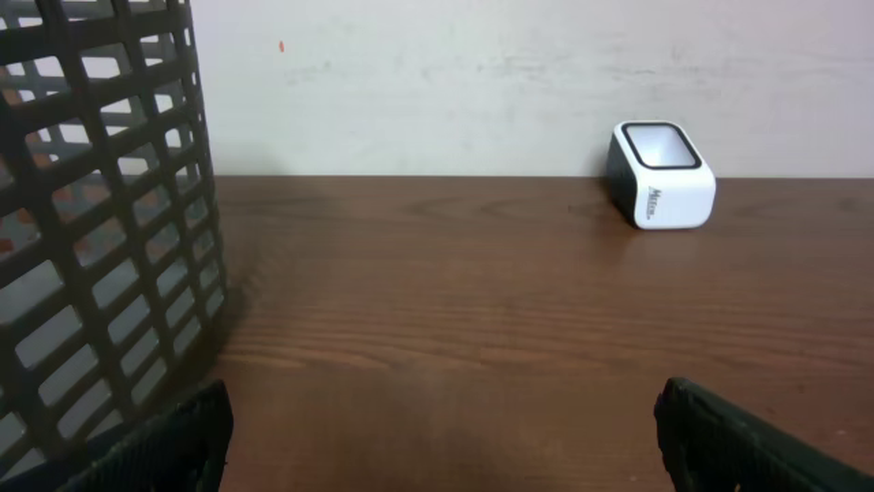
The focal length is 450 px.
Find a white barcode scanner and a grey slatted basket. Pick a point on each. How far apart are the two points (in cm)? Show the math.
White barcode scanner: pixel (660, 175), depth ≈ 46.4 cm
Grey slatted basket: pixel (114, 284), depth ≈ 20.9 cm
Offset in the image plane ≈ 39.8 cm
Depth offset = 46.4 - 20.9 = 25.5 cm
Distance = √(offset in the image plane² + depth offset²) = √(39.8² + 25.5²) = 47.3 cm
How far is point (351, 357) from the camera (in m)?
0.33
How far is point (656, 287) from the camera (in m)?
0.40
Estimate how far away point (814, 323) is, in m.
0.36
